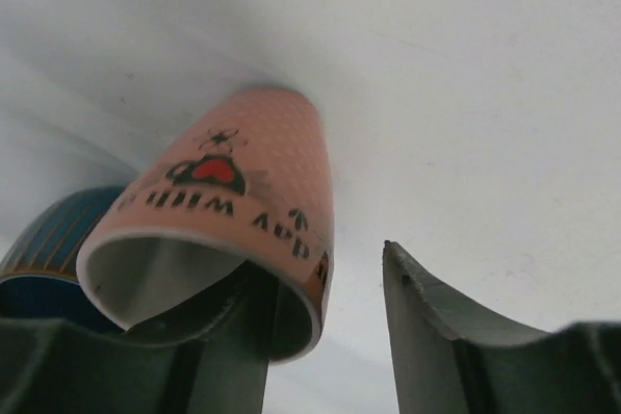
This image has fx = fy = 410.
Cropping away the half of the image without the dark blue mug at x=52, y=240, which half would be kept, left or right? Answer: left
Which of the image's two halves, right or left, should you print if you want the dark blue mug at x=52, y=240 in the print? Answer: left
